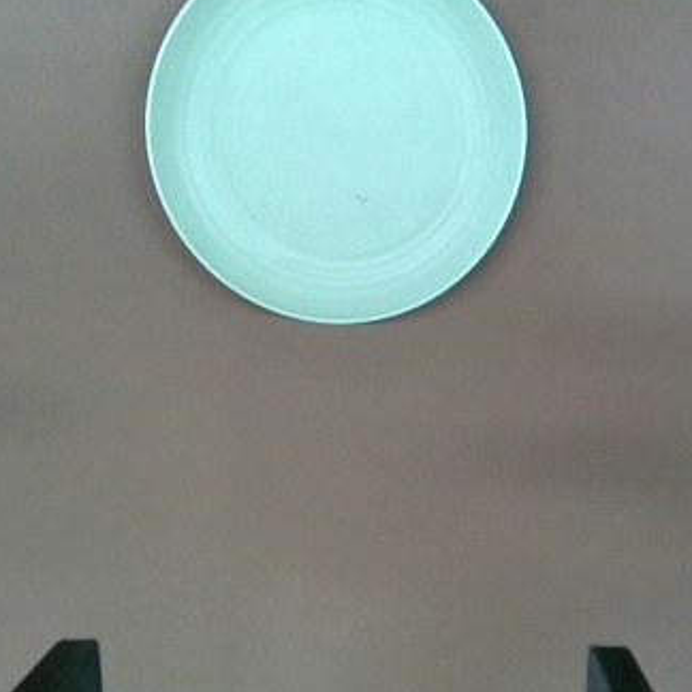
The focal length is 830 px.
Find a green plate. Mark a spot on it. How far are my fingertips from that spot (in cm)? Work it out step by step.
Where the fingertips would meet: at (352, 663), depth: about 16.4 cm
Green plate: at (334, 127), depth: about 50.9 cm
Forward = object depth - fingertip depth = 50.9 - 16.4 = 34.5 cm
Right of the fingertips: about -3.4 cm
Down from the fingertips: about -20.5 cm
Straight-line distance = sqrt(forward^2 + right^2 + down^2) = sqrt(34.5^2 + (-3.4)^2 + (-20.5)^2) = 40.3 cm
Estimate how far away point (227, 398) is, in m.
0.563
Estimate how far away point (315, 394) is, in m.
0.563
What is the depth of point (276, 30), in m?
0.490
